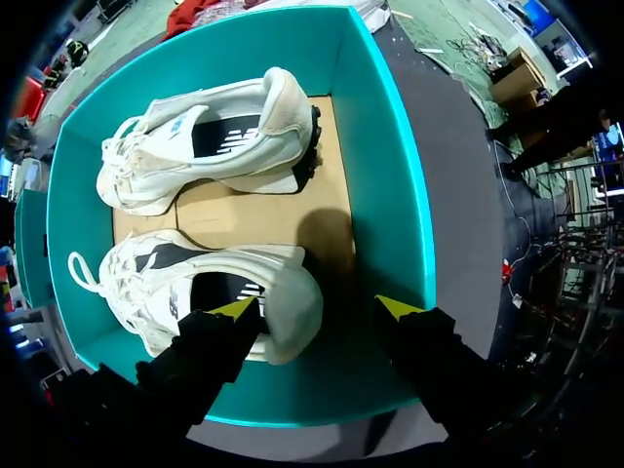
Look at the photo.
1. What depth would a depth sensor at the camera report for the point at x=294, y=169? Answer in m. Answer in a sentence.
The photo places the point at x=294, y=169 at a depth of 0.188 meters.
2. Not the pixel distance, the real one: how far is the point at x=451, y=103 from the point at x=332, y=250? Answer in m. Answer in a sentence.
The 3D distance between the point at x=451, y=103 and the point at x=332, y=250 comes to 0.316 meters.
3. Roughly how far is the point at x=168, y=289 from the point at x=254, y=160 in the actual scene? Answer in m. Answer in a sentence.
The vector from the point at x=168, y=289 to the point at x=254, y=160 has a length of 0.112 meters.
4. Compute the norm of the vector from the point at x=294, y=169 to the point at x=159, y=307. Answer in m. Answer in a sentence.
Between the point at x=294, y=169 and the point at x=159, y=307, the distance is 0.168 meters.
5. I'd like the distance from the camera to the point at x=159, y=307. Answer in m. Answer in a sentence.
The depth of the point at x=159, y=307 is 0.114 meters.
